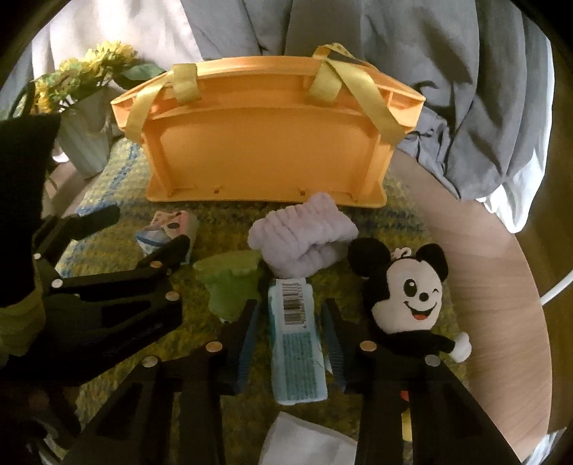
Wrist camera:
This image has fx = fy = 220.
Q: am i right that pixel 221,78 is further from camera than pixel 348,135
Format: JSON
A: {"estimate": false}
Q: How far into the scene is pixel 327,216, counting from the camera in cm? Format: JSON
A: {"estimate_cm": 17.1}
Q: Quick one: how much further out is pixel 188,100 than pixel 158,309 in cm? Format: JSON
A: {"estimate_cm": 4.6}
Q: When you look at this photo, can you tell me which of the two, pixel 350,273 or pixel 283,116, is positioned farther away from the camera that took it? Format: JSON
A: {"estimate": "pixel 350,273"}
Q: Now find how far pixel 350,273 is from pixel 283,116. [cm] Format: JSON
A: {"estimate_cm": 14.9}
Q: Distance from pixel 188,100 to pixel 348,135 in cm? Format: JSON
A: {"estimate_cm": 14.0}
